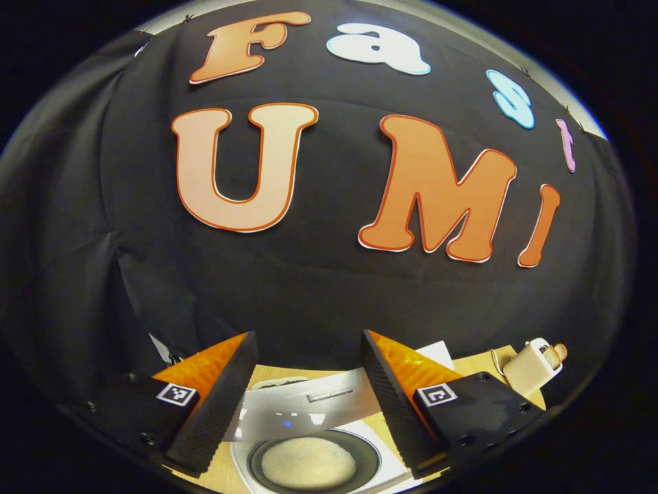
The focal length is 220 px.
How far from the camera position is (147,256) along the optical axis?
1.609 ft

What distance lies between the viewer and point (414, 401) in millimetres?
66

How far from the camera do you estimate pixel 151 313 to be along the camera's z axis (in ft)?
1.833

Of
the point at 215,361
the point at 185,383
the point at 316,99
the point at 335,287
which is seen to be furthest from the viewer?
the point at 335,287

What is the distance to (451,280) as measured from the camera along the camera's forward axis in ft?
1.578

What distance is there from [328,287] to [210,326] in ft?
1.551

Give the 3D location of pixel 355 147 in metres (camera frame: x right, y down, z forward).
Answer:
(0.052, -0.205, 0.363)

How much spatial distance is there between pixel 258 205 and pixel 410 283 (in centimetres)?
38.4

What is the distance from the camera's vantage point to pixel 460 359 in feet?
1.864

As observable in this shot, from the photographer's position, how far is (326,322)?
1.717 ft

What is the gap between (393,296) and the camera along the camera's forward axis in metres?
0.492

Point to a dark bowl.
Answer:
(364,447)

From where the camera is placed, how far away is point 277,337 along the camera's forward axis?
0.558 m

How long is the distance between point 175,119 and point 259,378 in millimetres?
759

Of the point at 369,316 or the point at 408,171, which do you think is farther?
the point at 369,316

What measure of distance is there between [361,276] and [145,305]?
72.0 centimetres

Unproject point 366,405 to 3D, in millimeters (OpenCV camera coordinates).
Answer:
(31, 129, 118)

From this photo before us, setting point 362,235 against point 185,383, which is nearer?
point 185,383
